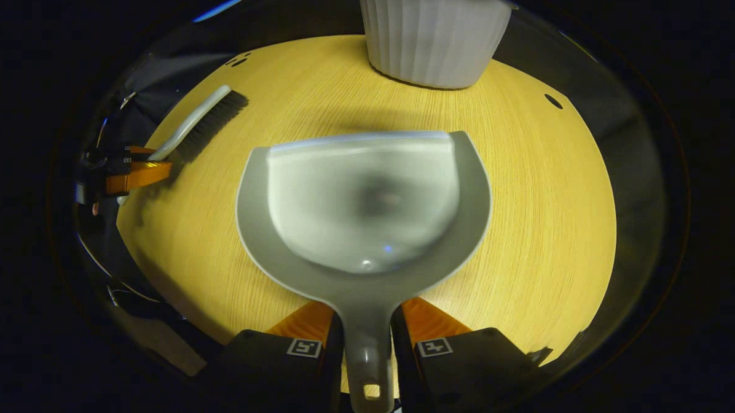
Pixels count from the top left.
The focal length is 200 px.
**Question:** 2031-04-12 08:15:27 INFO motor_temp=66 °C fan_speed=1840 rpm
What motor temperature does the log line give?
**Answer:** 66 °C

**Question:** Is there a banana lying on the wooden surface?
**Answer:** No, there is no banana on the wooden surface.

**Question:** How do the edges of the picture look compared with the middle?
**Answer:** The edges are very dark, while the middle is much brighter.

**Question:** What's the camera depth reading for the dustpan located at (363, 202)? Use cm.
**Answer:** 17.2 centimetres.

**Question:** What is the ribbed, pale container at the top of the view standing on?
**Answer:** The light wood-grain tabletop

